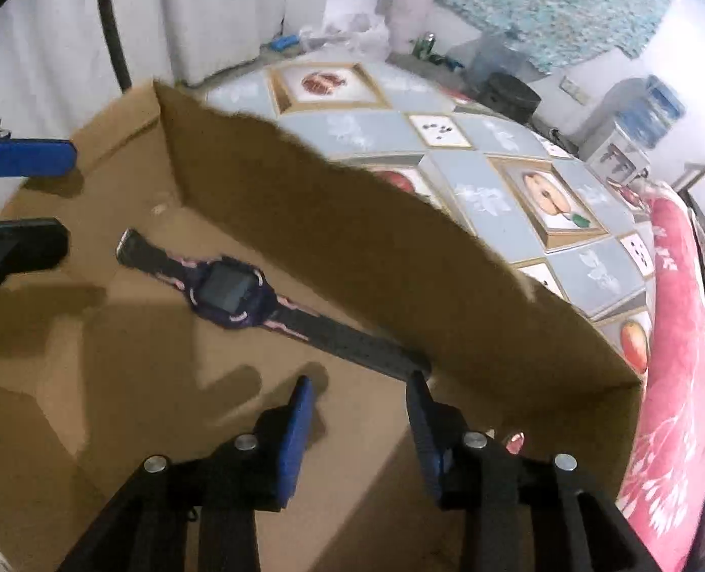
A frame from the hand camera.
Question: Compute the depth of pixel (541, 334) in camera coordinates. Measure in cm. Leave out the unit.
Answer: 11.8

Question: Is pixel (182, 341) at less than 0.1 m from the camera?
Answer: no

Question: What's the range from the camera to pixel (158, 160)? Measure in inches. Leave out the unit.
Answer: 7.0

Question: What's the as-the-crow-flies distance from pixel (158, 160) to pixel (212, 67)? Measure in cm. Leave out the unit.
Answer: 132.8

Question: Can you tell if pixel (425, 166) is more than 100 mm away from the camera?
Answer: yes

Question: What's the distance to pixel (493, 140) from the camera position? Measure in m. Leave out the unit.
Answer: 0.330

